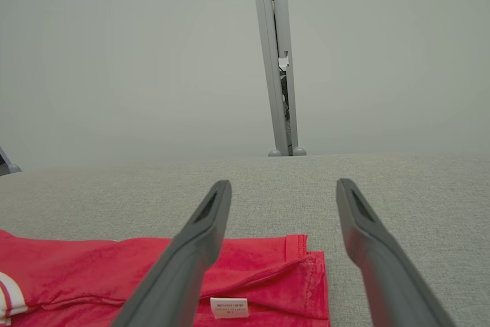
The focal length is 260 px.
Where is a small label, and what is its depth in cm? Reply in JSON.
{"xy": [229, 308], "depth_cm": 19.3}
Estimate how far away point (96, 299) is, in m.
0.22
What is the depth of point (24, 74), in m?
0.73
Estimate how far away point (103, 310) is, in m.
0.22
